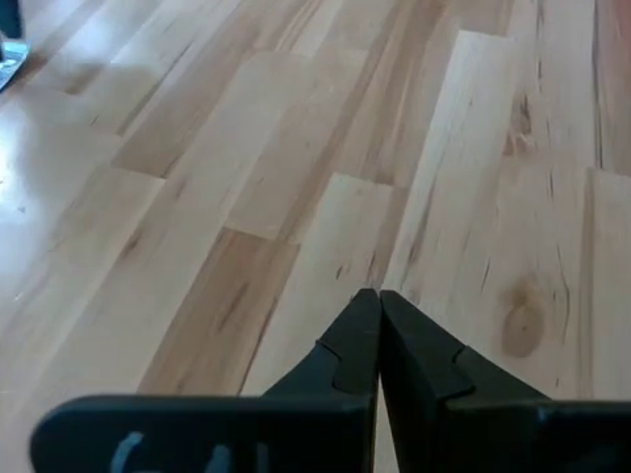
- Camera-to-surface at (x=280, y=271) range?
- About 8.3 in.
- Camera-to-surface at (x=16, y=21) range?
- About 12.1 in.
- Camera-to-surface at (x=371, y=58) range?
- About 11.2 in.
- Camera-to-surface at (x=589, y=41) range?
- About 10.9 in.
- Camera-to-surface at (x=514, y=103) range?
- About 10.0 in.
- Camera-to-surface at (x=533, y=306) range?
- About 7.4 in.
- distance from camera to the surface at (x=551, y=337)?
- About 7.1 in.
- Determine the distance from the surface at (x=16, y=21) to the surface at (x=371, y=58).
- About 9.7 in.
